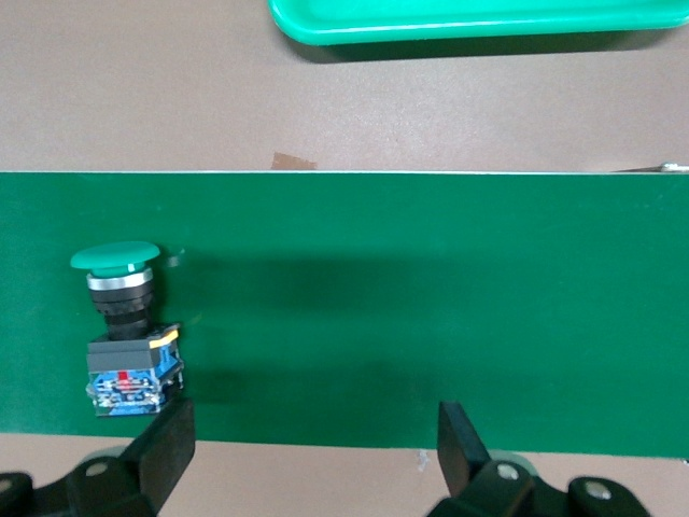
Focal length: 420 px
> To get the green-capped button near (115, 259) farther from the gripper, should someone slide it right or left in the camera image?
left
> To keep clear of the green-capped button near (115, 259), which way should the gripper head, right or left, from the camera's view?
right
